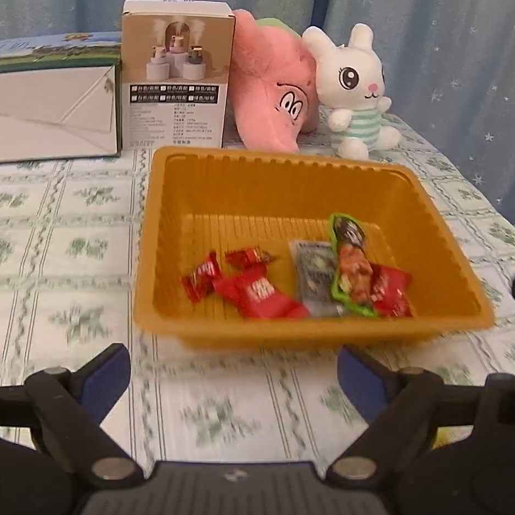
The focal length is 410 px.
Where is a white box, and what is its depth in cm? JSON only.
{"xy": [42, 97], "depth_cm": 41.7}
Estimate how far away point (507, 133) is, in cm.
75.0
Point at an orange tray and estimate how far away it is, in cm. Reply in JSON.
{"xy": [219, 201], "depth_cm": 40.6}
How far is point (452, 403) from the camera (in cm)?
8.1
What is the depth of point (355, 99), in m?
0.49
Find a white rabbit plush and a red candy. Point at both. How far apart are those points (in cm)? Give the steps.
White rabbit plush: at (349, 72), depth ≈ 47.2 cm
Red candy: at (198, 281), depth ≈ 33.0 cm
Gap in the image plane ≈ 30.4 cm
Depth gap = 47.2 - 33.0 = 14.2 cm
Total distance = √(gap in the image plane² + depth gap²) = √(30.4² + 14.2²) = 33.6 cm
